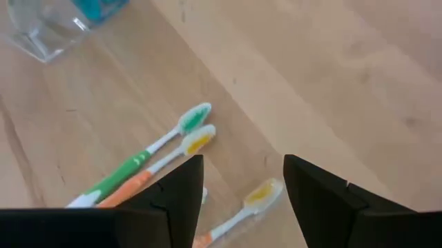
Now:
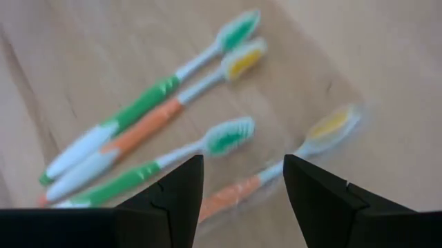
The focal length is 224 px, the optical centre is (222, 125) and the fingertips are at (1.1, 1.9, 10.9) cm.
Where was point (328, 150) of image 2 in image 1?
[261, 213]
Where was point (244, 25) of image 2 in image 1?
[197, 113]
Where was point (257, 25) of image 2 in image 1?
[208, 114]
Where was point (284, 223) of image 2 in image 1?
out of view
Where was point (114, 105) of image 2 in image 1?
[99, 175]
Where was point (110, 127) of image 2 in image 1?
[93, 194]
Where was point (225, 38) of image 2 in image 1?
[183, 123]
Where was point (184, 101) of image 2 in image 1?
[154, 171]
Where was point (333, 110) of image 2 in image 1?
[266, 180]
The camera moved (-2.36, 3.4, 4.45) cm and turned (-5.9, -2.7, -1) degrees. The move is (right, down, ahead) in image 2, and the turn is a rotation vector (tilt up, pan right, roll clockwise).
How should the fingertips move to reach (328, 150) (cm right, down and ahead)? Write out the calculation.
Match in image 1: (261, 213)
Lens distortion: small
Corrected for the turn = (261, 213) rotated by (5.9, 2.7, 1) degrees = (269, 189)
Parallax in x = 269 − 328 = -59 px
Pixels from centre = 269 − 222 = 47 px
Depth = (focal length × move right − pixels from centre × move ahead) / parallax = (224 × (-2.36) − 47 × 4.45) / (-59) = (-528.64 − 209.15) / (-59) = -737.79 / (-59) = 12.5 cm
Right of the camera = (x − centre x) × depth / focal length = (328 − 222) × 12.5 / 224 = 5.9 cm
Down from the camera = (y − centre y) × depth / focal length = (150 − 125) × 12.5 / 224 = 1.4 cm
From the fingertips = (right, down, depth) − fingertips = (5.9, 1.4, 12.5) − (1.1, 1.9, 10.9) = (4.8, -0.5, 1.6) cm
Would the fingertips close on that exact spot? no
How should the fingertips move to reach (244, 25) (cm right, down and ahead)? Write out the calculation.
Match in image 1: (197, 113)
Lens distortion: small
Corrected for the turn = (197, 113) rotated by (5.9, 2.7, 1) degrees = (208, 89)
Parallax in y = 89 − 25 = 64 px
Pixels from centre = 89 − 125 = -36 px
Depth = (focal length × move down − pixels from centre × move ahead) / parallax = (224 × 3.4 − (-36) × 4.45) / 64 = (761.6 − (-160.2)) / 64 = 921.8 / 64 = 14.4 cm
Right of the camera = (x − centre x) × depth / focal length = (244 − 222) × 14.4 / 224 = 1.4 cm
Down from the camera = (y − centre y) × depth / focal length = (25 − 125) × 14.4 / 224 = -6.4 cm
From the fingertips = (right, down, depth) − fingertips = (1.4, -6.4, 14.4) − (1.1, 1.9, 10.9) = (0.3, -8.3, 3.5) cm
Would the fingertips close on that exact spot? no
